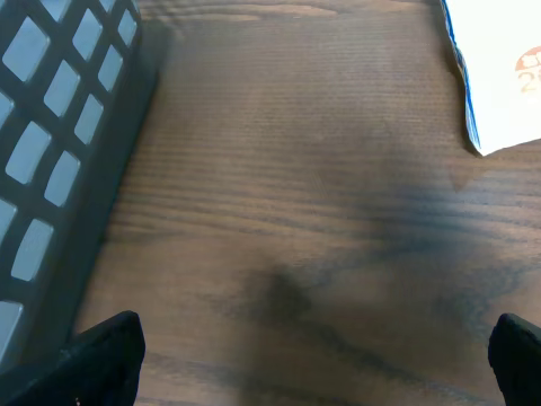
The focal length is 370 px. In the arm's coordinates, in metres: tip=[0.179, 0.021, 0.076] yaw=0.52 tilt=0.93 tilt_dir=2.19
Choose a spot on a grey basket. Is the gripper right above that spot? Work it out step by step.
Grey basket: at (54, 73)
Going straight down, the gripper lands at: (336, 358)
Error right in the image ≈ -0.116 m
Error up in the image ≈ 0.110 m
Image right, in the arm's axes = (cos(yaw), sin(yaw)) = (cos(0.52), sin(0.52)) = (0.868, 0.497)
Image up, in the arm's axes = (-sin(yaw), cos(yaw)) = (-0.497, 0.868)
Move = error right × image right + error up × image up = -0.116 × (0.868, 0.497) + 0.110 × (-0.497, 0.868) = (-0.155, 0.038) m
Target = tip + move = (0.179, 0.021) + (-0.155, 0.038) = (0.024, 0.059) m
Length of the move = √((-0.155)² + 0.038²) = 0.160 m
Lined up (within 0.02 m)? 0.160 ≥ 0.02, so no
